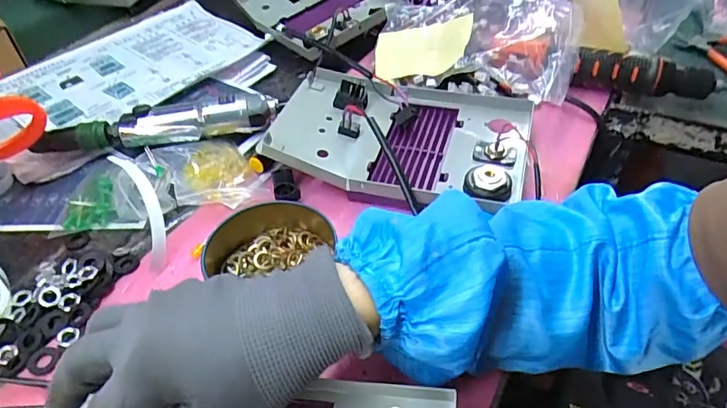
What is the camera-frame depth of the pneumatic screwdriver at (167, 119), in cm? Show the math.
Edge pixels: (33, 143), (276, 108)
Physical size across the line of sight: about 24.4 cm
Size in pixels = sqrt((276 - 33)^2 + (143 - 108)^2) = 246 px
Focal length: about 500 px
Distance from the camera = focal length * physical size / size in pixels = 500 * 24.4 / 246 = 49.6 cm
